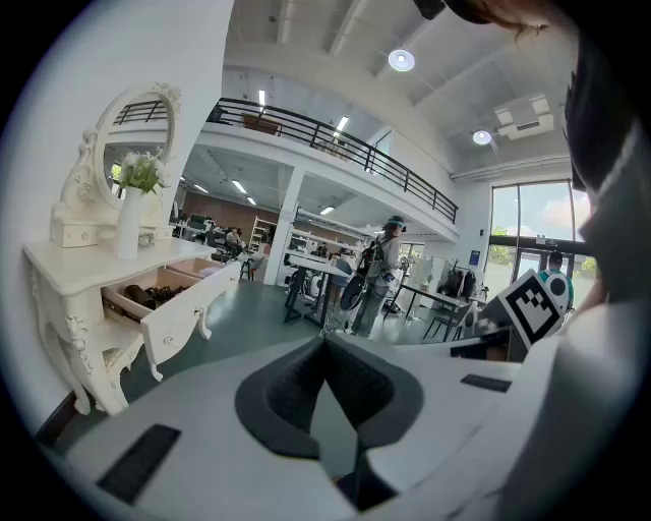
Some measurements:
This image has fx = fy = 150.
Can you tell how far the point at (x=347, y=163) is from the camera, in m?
2.791 m
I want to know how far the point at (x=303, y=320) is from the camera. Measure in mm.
1860 mm
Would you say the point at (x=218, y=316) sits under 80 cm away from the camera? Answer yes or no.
no
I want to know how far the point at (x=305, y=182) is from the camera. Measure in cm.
366.5 cm
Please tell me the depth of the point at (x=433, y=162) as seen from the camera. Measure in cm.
388.6 cm
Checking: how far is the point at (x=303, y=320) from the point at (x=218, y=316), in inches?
39.4 in
